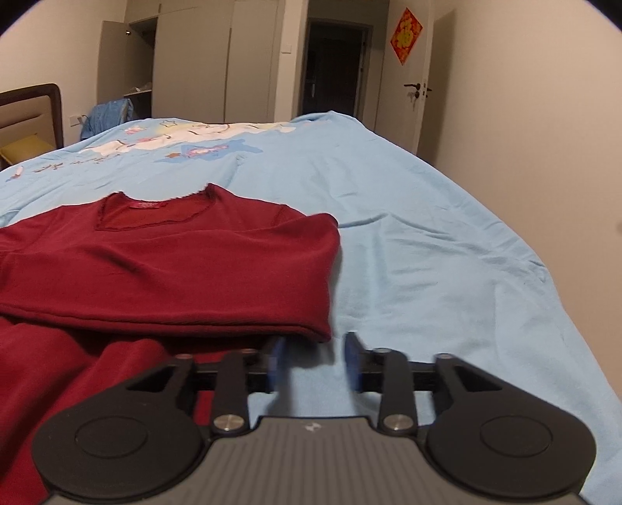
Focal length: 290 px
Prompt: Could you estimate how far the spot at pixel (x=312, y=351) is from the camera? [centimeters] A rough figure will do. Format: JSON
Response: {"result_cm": 17}

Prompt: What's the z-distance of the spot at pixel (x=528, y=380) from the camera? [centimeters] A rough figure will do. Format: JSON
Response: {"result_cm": 14}

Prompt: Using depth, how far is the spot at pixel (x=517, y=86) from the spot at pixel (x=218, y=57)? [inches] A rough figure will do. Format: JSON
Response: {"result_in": 98}

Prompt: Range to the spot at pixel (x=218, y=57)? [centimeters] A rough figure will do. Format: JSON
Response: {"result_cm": 208}

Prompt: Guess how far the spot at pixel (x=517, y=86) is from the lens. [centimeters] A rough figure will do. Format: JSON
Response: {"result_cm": 109}

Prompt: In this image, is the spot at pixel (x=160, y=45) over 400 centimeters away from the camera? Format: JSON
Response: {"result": false}

